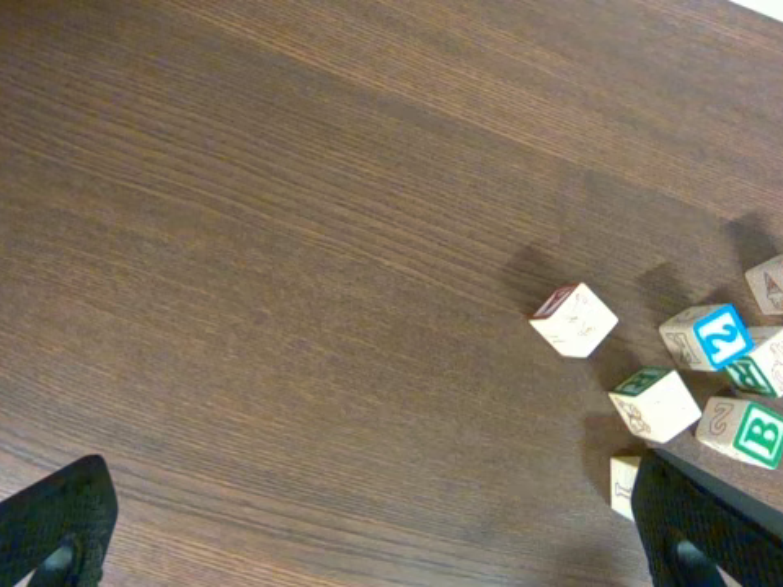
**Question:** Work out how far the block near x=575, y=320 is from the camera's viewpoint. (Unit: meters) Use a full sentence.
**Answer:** The camera is separated from the block near x=575, y=320 by 0.293 meters.

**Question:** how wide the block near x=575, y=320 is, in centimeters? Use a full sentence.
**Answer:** The block near x=575, y=320 is roughly 3.7 centimeters across.

